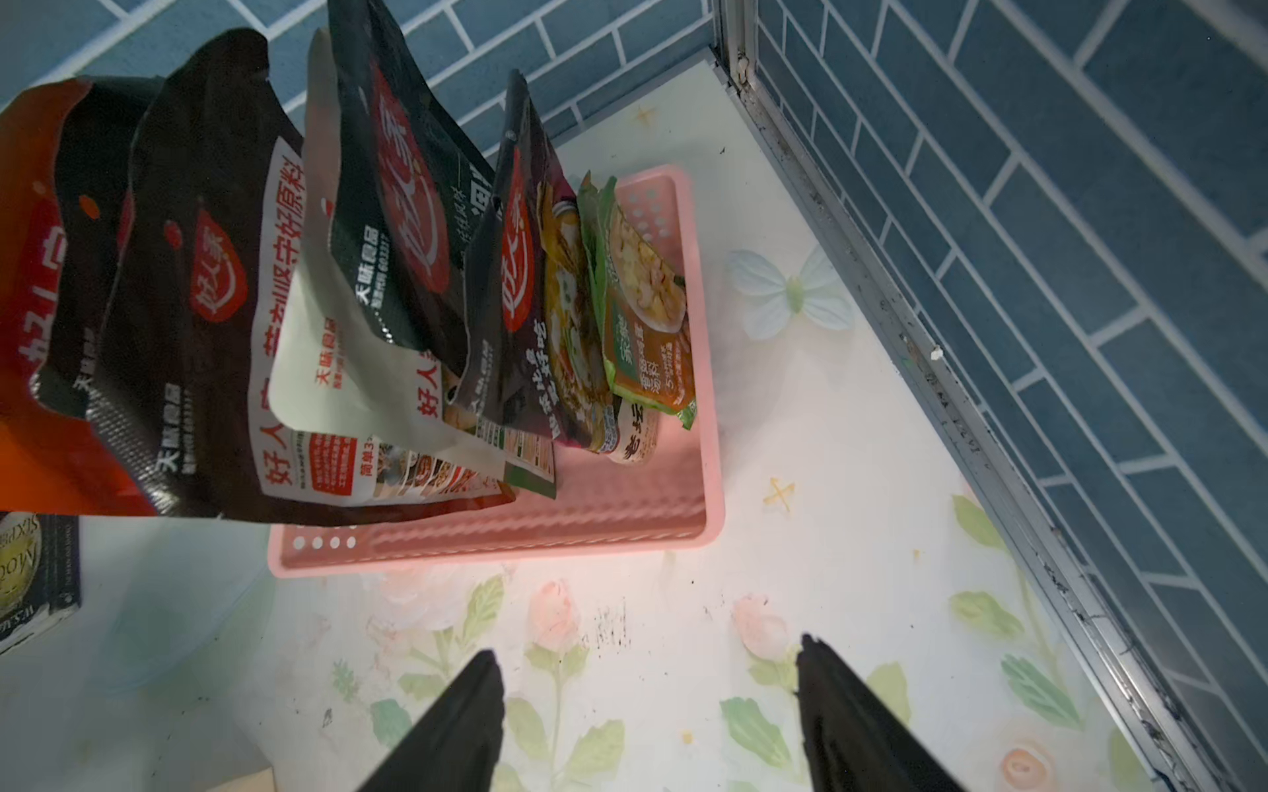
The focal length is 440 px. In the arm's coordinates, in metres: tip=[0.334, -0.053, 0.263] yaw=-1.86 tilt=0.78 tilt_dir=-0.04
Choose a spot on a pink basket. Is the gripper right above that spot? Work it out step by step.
Pink basket: at (649, 507)
Going straight down, the gripper lands at: (725, 583)
Error right in the image ≈ -0.056 m
Error up in the image ≈ 0.053 m
Image right, in the arm's axes = (cos(yaw), sin(yaw)) = (cos(-1.86), sin(-1.86)) = (-0.285, -0.958)
Image up, in the arm's axes = (-sin(yaw), cos(yaw)) = (0.958, -0.285)
Move = error right × image right + error up × image up = -0.056 × (-0.285, -0.958) + 0.053 × (0.958, -0.285) = (0.067, 0.039) m
Goal = tip + move = (0.334, -0.053) + (0.067, 0.039) = (0.401, -0.014) m
Distance to move = √(0.067² + 0.039²) = 0.078 m
Lined up (within 0.02 m)? 0.078 ≥ 0.02, so no
